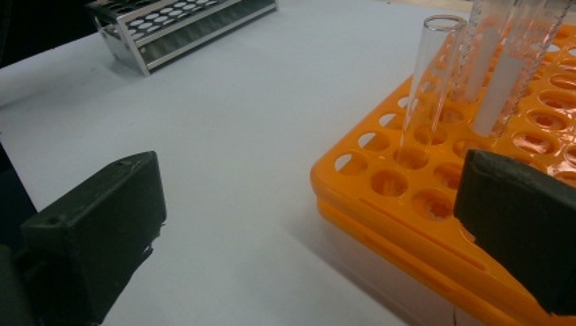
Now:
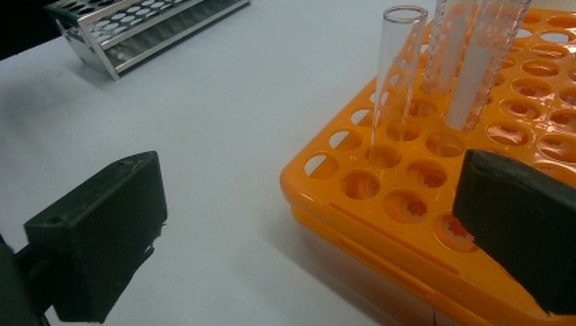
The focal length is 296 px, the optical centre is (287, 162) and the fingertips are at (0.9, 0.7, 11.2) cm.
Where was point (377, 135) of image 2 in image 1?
[406, 138]
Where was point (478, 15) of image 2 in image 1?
[511, 28]
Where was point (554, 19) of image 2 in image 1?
out of view
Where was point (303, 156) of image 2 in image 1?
[333, 154]
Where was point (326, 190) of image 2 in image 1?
[356, 186]
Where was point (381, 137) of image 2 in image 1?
[409, 140]
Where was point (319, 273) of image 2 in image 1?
[342, 268]
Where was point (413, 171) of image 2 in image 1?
[440, 173]
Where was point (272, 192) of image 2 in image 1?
[297, 188]
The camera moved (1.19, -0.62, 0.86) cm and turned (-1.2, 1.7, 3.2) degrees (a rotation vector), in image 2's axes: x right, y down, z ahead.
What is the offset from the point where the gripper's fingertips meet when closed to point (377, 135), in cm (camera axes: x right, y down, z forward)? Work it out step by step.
Same point in image 1: (406, 138)
Lens distortion: small
Without the rotation = (406, 138) rotated by (1.2, -1.7, -3.2) degrees = (394, 126)
Parallax in x = 394 - 377 = 17 px
Pixels from centre = 394 - 287 = 107 px
Depth = (focal length * move right - pixels from centre * move ahead) / parallax = (296 * 1.19 - 107 * 0.86) / 17 = (352.24 - 92.02) / 17 = 260.22 / 17 = 15.3 cm
Right of the camera = (x - centre x) * depth / focal length = (377 - 287) * 15.3 / 296 = 4.7 cm
Down from the camera = (y - centre y) * depth / focal length = (135 - 162) * 15.3 / 296 = -1.4 cm
Offset = (right, down, depth) - fingertips = (4.7, -1.4, 15.3) - (0.9, 0.7, 11.2) = (3.8, -2.1, 4.1) cm
Is that point where the fingertips would close? no
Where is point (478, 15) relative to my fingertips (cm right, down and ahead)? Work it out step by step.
Same point in image 1: (511, 28)
Lens distortion: small
Without the rotation = (511, 28) rotated by (1.2, -1.7, -3.2) degrees = (492, 11)
Parallax in x = 492 - 478 = 14 px
Pixels from centre = 492 - 287 = 205 px
Depth = (focal length * move right - pixels from centre * move ahead) / parallax = (296 * 1.19 - 205 * 0.86) / 14 = (352.24 - 176.3) / 14 = 175.94 / 14 = 12.6 cm
Right of the camera = (x - centre x) * depth / focal length = (478 - 287) * 12.6 / 296 = 8.1 cm
Down from the camera = (y - centre y) * depth / focal length = (15 - 162) * 12.6 / 296 = -6.3 cm
Offset = (right, down, depth) - fingertips = (8.1, -6.3, 12.6) - (0.9, 0.7, 11.2) = (7.2, -7.0, 1.4) cm
Is that point where the fingertips would close? no
